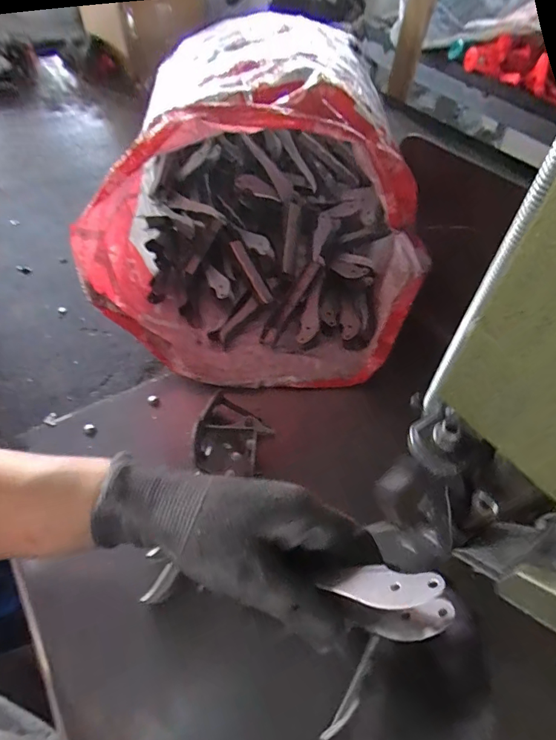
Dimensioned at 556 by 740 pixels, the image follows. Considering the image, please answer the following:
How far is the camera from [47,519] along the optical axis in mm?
234

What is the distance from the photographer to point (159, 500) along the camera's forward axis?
0.719ft

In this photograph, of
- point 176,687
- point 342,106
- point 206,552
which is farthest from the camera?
point 176,687

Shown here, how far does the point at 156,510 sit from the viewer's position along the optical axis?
0.216 metres

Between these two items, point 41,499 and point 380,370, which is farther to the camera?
point 380,370

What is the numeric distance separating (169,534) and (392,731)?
136 mm

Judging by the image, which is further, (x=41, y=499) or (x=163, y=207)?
(x=163, y=207)

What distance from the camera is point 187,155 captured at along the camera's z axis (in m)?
0.550

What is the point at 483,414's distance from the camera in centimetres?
14.9

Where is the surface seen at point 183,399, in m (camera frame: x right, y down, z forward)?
(-0.102, 0.031, 0.456)

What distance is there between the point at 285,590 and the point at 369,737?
79 mm

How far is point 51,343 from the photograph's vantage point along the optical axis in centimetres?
50.4

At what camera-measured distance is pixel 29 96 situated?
3.517ft

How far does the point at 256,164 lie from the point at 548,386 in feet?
1.832

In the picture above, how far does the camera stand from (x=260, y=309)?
518 millimetres

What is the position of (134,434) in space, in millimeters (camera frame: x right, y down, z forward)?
(-147, 67, 438)

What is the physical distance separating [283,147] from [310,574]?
524mm

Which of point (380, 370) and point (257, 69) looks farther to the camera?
point (380, 370)

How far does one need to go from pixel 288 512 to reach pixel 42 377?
0.371 m

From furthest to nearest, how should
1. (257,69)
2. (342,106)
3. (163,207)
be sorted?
(163,207) → (257,69) → (342,106)

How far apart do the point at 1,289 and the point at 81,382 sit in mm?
212

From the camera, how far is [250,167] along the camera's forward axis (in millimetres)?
593

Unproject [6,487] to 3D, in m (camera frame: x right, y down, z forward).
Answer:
(-0.147, 0.064, 0.231)
